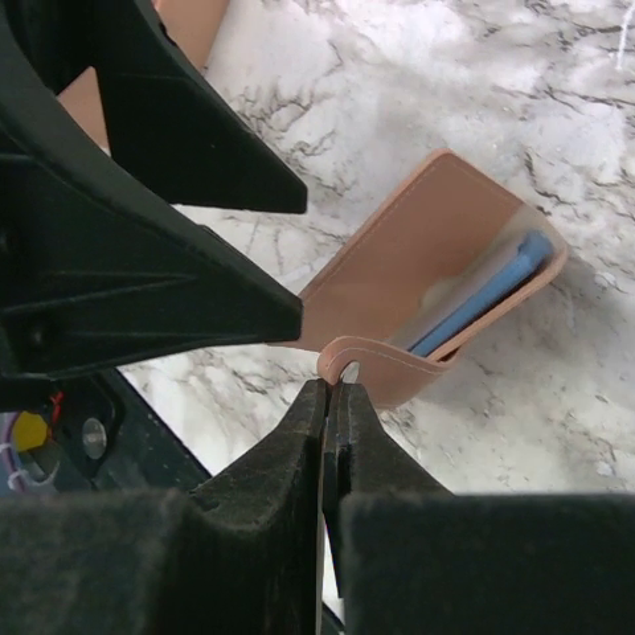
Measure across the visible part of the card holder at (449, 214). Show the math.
True span ≈ 5.0 cm
Edge pixels: (361, 229), (475, 335)
Apparent span = sqrt((475 - 361)^2 + (335 - 229)^2) = 156 px
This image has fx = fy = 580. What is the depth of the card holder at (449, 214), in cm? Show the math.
Distance from the camera = focal length * true span / apparent span = 580 * 5.0 / 156 = 18.6 cm
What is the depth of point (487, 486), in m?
0.253
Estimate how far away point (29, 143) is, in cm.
11.7
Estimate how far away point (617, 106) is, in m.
0.222
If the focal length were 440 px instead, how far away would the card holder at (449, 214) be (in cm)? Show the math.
Distance from the camera = focal length * true span / apparent span = 440 * 5.0 / 156 = 14.1 cm
